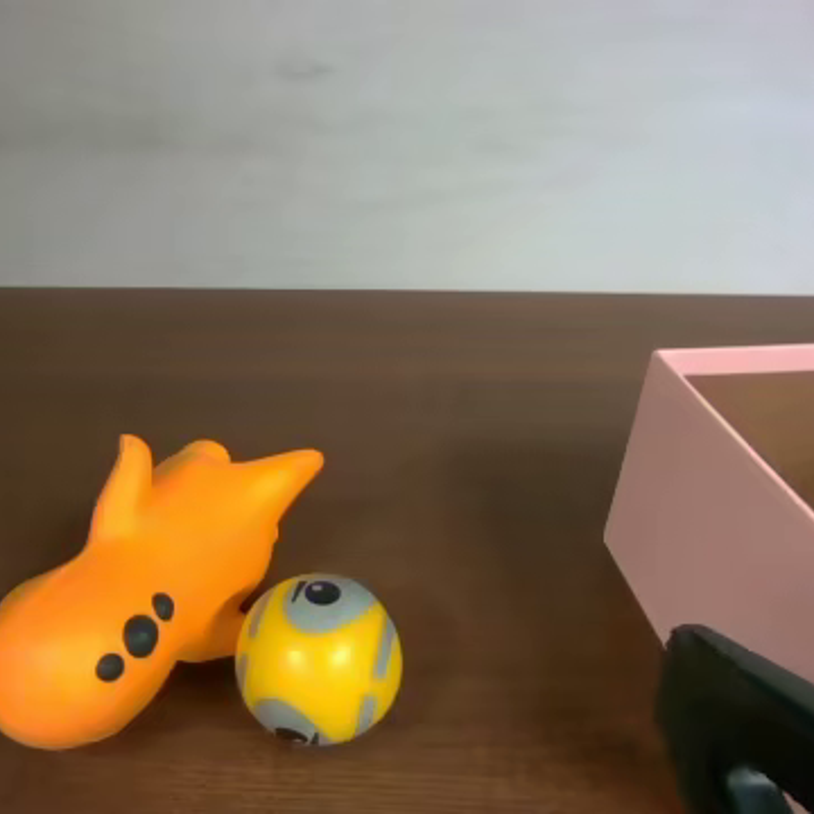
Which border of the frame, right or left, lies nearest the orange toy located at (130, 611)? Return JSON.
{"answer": "left"}
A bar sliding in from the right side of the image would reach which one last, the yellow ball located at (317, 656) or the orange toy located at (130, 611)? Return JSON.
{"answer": "the orange toy"}
